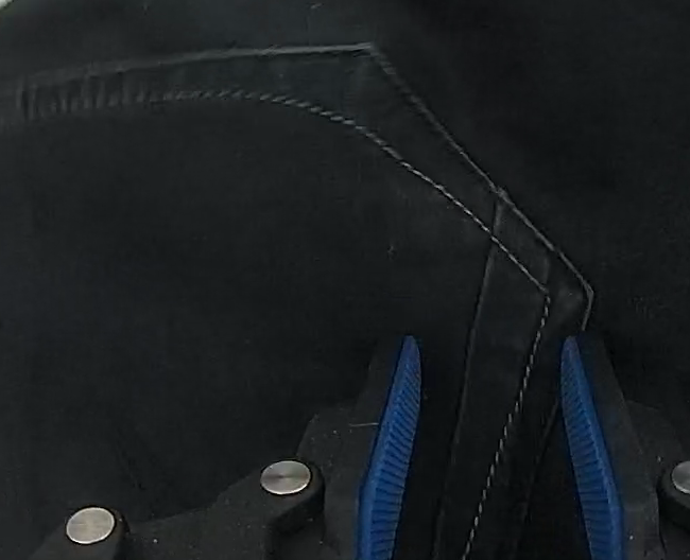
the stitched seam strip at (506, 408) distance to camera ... 11.8 cm
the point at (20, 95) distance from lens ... 13.5 cm
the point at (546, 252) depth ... 11.7 cm
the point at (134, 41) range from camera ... 13.0 cm
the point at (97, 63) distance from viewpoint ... 13.2 cm
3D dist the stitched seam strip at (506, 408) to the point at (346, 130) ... 6.0 cm
